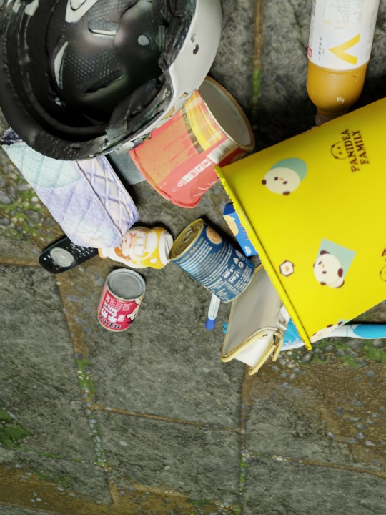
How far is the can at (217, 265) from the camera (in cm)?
96.6
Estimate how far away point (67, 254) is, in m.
1.04
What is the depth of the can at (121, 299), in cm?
108.0
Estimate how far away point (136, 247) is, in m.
0.96
